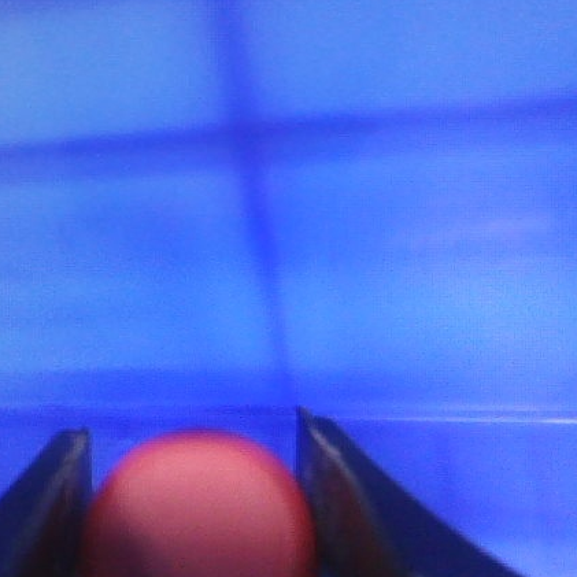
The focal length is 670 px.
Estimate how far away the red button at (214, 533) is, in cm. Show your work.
Real size ≈ 3.4 cm
Edge pixels: (84, 533), (315, 533)
Apparent size = 315 - 84 = 231 px
Distance = focal length · real size / apparent size = 670 · 3.4 / 231 = 9.9 cm
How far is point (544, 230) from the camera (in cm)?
7.6
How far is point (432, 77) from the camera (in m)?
0.055
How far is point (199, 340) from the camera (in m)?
0.111
